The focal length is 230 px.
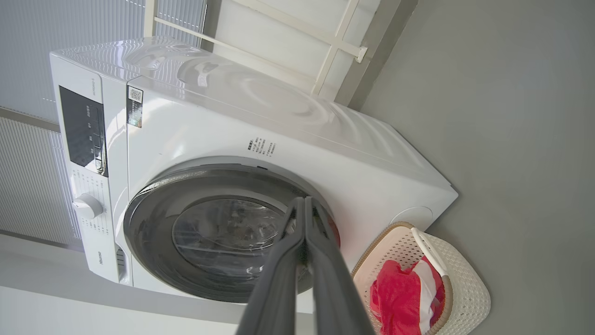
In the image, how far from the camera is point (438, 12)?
0.843 m

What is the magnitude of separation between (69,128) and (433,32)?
1.145 metres

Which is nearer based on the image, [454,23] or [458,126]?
[458,126]

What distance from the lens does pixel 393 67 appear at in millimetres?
1072

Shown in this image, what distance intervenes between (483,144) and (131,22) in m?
1.445

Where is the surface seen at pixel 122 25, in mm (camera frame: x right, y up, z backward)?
(-795, 736, -1012)

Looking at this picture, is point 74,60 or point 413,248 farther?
point 413,248

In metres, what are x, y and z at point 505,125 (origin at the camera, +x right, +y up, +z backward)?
(0.470, 0.135, -0.495)

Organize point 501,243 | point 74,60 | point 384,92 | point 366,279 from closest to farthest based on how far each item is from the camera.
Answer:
1. point 74,60
2. point 501,243
3. point 366,279
4. point 384,92

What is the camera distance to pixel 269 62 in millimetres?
1239

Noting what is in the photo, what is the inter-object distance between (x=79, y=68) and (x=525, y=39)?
2.952ft

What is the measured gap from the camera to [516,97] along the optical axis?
1.586ft

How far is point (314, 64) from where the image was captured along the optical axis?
4.128 ft

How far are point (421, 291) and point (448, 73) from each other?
0.677 meters

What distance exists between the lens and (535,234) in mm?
390

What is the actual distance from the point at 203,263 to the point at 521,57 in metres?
0.910

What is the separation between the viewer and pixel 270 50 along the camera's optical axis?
1197 mm

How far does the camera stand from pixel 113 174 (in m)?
0.446

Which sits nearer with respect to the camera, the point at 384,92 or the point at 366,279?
the point at 366,279

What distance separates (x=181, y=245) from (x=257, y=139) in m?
0.321

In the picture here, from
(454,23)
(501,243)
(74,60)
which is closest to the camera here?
(74,60)

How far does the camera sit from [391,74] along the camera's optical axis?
1.087 metres

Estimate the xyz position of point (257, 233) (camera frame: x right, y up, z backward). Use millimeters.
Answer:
(-93, -114, -552)
